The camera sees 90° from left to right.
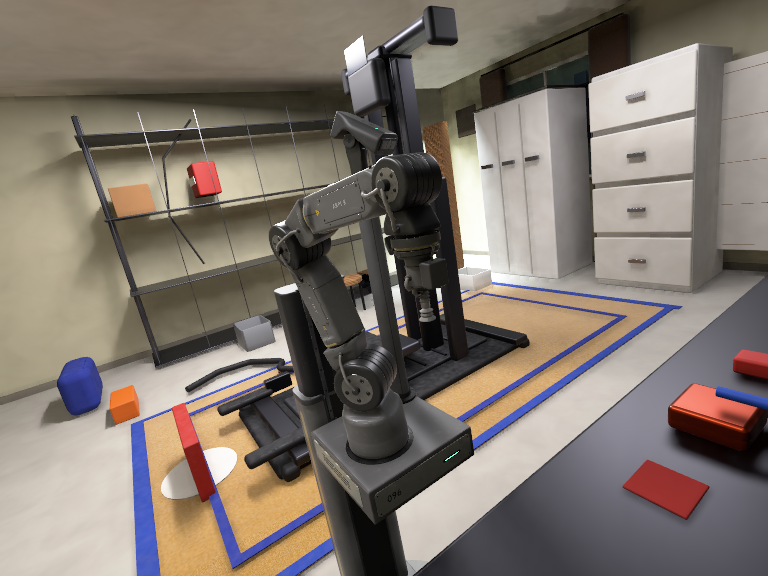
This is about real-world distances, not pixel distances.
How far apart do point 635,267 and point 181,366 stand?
4988 mm

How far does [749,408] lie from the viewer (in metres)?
0.701

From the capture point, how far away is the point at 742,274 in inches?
158.00

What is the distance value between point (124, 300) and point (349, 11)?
13.019ft

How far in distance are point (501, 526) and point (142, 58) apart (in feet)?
14.846

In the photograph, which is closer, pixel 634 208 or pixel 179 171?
pixel 634 208

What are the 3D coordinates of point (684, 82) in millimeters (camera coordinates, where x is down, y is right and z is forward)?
(-1763, 2578, 3320)

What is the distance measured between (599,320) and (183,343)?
472.5cm

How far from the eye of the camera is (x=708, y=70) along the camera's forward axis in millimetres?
3386

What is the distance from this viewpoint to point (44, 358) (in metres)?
4.245

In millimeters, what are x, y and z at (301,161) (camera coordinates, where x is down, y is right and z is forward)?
(-1829, -1193, 5593)

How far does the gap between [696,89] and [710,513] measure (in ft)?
13.292

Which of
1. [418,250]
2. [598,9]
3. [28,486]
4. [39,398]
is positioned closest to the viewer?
[418,250]

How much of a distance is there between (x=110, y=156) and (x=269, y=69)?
2045 mm

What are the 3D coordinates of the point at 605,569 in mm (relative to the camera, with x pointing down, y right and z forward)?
(381, 300, 524)

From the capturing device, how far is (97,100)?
4245 millimetres

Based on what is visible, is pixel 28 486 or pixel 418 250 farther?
pixel 28 486

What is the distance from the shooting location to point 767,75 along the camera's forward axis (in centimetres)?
335.6

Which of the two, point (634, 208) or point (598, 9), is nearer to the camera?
point (634, 208)

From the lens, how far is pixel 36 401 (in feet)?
13.120

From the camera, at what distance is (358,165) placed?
915 millimetres

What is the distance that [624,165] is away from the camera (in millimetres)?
3878

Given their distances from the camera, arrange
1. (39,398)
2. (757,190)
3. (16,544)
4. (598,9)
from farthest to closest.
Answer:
(598,9) > (39,398) > (757,190) > (16,544)
